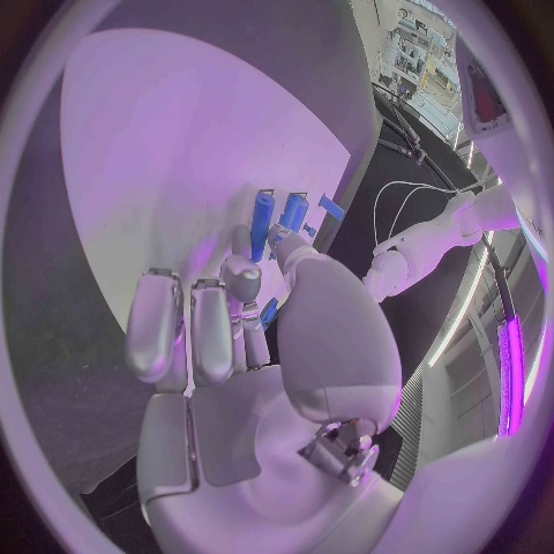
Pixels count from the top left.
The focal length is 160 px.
Comparing how far point (373, 279) and point (206, 192) are from the camera, the farther is point (373, 279).
Measured point to point, point (224, 107) and point (206, 192) are 4 cm apart.
Going straight from point (189, 130) to point (336, 152) covers 23 cm.
Measured from the camera, point (234, 113) is 7 cm away.
Taking depth into account, point (143, 251) and point (373, 279) are 39 cm apart.
The depth of point (336, 152) exceeds that of point (143, 251) by 14 cm.
Point (189, 130) has a depth from the camera of 6 cm.
